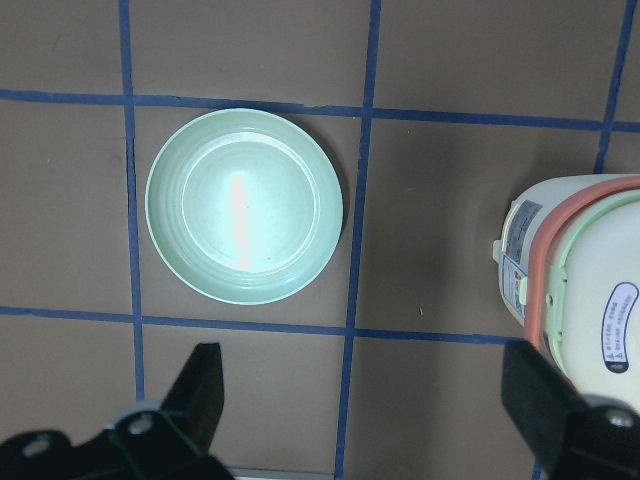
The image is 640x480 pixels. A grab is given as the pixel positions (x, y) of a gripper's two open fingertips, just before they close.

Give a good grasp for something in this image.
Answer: [[187, 112], [210, 150]]

